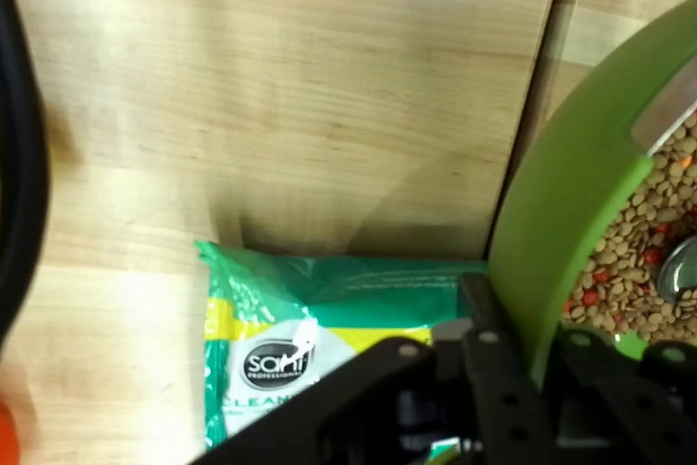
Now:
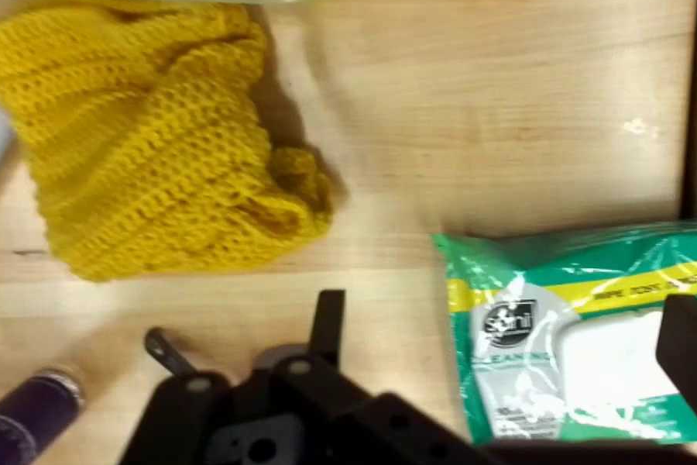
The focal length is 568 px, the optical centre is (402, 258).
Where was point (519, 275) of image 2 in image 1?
[298, 312]
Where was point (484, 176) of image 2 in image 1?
[278, 173]
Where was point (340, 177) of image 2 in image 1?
[71, 138]
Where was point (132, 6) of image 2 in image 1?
out of view
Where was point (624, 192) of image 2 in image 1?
[436, 221]
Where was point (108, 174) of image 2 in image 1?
out of view
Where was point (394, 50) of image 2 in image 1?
out of view
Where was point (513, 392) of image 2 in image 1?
hidden
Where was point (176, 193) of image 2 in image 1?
out of view
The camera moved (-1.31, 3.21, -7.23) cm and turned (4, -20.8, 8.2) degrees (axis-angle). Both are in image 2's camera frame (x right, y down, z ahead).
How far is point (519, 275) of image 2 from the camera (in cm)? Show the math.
Match in image 1: (298, 312)
Lens distortion: small
Without the rotation = (298, 312) rotated by (-4, 20.8, -8.2) degrees = (518, 352)
Disparity in y = 352 - 275 = 77 px
Pixels from centre = 352 - 258 = 94 px
Depth = (focal length * move down - pixels from centre * move ahead) / disparity = (568 * 3.21 - 94 * (-7.23)) / 77 = (1823.28 - (-679.62)) / 77 = 2502.9 / 77 = 32.5 cm
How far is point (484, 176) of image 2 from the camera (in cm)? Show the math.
Match in image 1: (278, 173)
Lens distortion: small
Without the rotation = (278, 173) rotated by (-4, 20.8, -8.2) degrees = (478, 218)
Disparity in y = 218 - 176 = 42 px
Pixels from centre = 218 - 258 = -40 px
Depth = (focal length * move down - pixels from centre * move ahead) / disparity = (568 * 3.21 - (-40) * (-7.23)) / 42 = (1823.28 - 289.2) / 42 = 1534.08 / 42 = 36.5 cm
